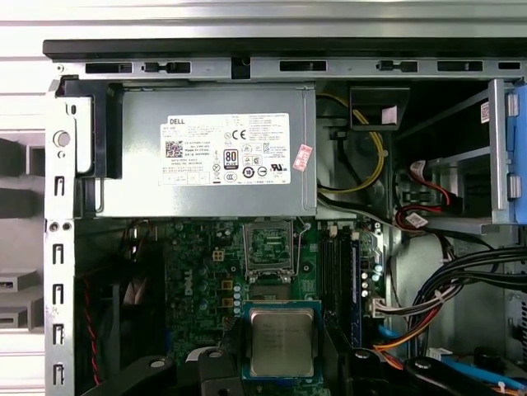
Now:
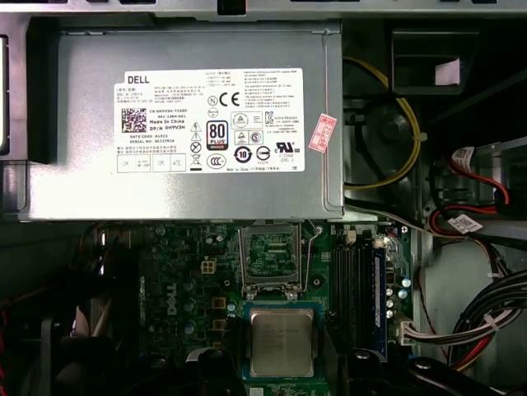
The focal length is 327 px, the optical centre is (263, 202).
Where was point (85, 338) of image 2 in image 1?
[130, 305]
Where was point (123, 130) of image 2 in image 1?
[167, 156]
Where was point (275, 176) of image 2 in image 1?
[270, 187]
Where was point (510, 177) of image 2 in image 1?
[464, 182]
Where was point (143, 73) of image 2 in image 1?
[180, 117]
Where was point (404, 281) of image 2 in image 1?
[377, 267]
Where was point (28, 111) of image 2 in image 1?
[106, 145]
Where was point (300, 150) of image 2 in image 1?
[287, 169]
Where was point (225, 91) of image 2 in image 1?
[236, 129]
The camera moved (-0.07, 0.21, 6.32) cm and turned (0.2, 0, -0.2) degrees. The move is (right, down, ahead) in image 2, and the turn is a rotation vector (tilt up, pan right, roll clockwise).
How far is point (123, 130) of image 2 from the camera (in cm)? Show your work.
Same point in image 1: (167, 156)
Lens distortion: small
Corrected for the turn = (167, 156) rotated by (-0.2, 0, 0.2) degrees = (167, 157)
Shift in x = 167 - 123 = 44 px
Pixels from centre = 167 - 263 = -96 px
Depth = (focal length × move right - pixels from centre × move ahead) / shift = (327 × (-0.07) - (-96) × 6.32) / 44 = (-22.89 - (-606.72)) / 44 = 583.83 / 44 = 13.3 cm
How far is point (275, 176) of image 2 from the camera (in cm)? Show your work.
Same point in image 1: (270, 187)
Lens distortion: small
Corrected for the turn = (270, 187) rotated by (-0.2, 0, 0.2) degrees = (270, 188)
Shift in y = 188 - 176 = 12 px
Pixels from centre = 188 - 202 = -14 px
Depth = (focal length × move down - pixels from centre × move ahead) / shift = (327 × 0.21 - (-14) × 6.32) / 12 = (68.67 - (-88.48)) / 12 = 157.15 / 12 = 13.1 cm
